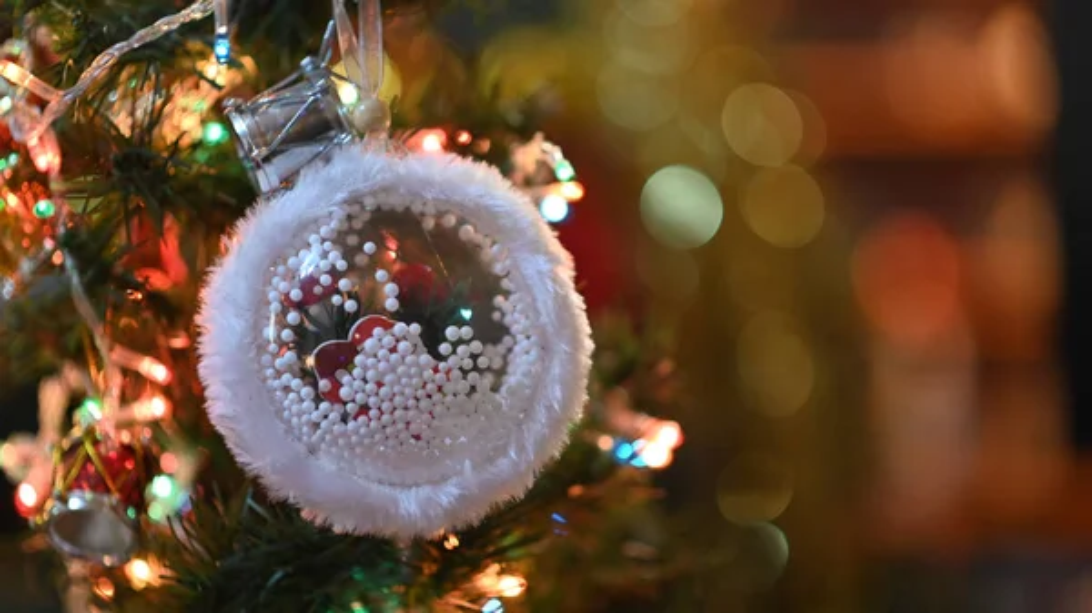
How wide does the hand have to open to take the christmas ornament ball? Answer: Roughly 0.089 m.
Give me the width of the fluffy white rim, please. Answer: 0.089 m
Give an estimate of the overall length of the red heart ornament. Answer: It measures roughly 0.022 m.
